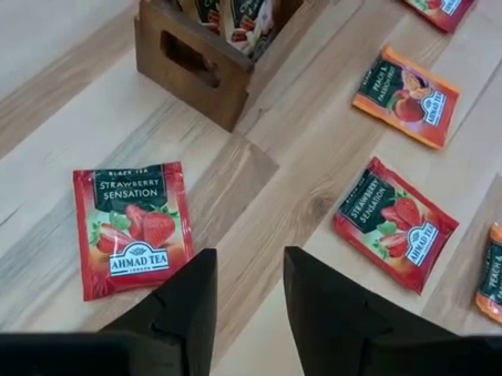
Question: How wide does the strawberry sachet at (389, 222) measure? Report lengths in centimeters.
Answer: 7.2 cm

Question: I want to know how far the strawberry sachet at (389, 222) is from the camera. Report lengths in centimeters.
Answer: 24.0 cm

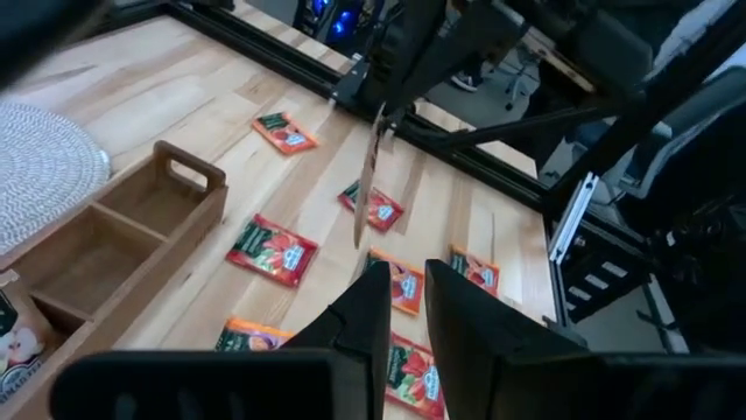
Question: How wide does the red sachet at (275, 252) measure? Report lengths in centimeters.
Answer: 7.4 cm

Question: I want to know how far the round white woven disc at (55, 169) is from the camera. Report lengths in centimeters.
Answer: 34.3 cm

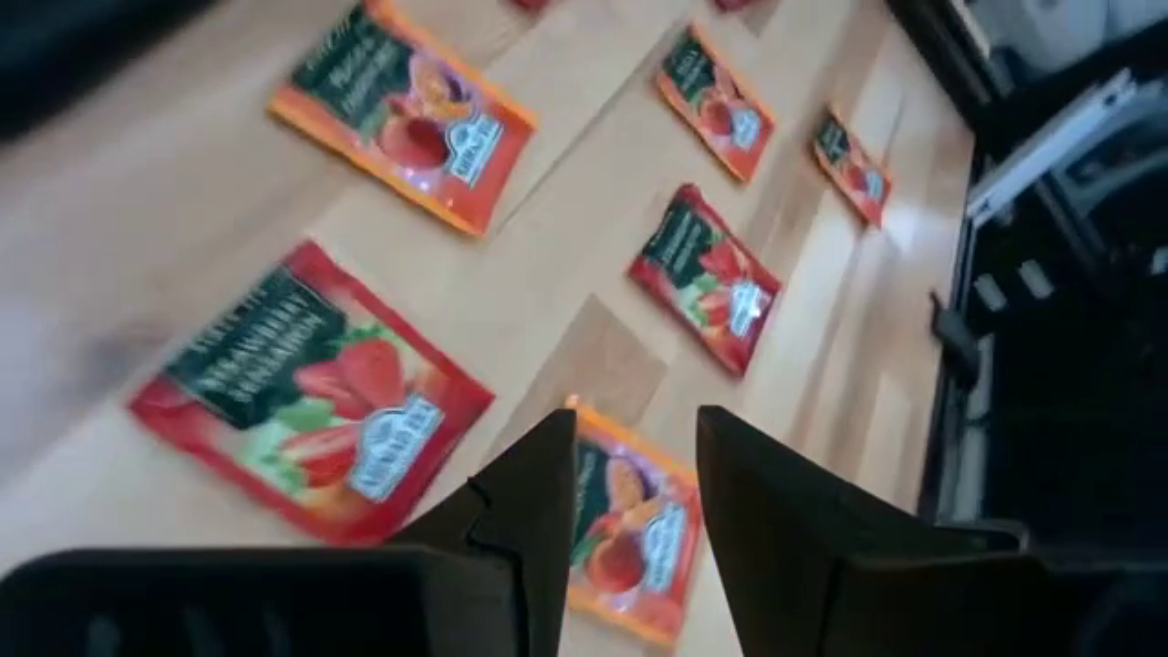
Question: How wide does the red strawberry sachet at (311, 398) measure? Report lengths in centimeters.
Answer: 7.2 cm

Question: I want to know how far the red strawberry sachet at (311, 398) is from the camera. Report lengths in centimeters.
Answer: 16.2 cm

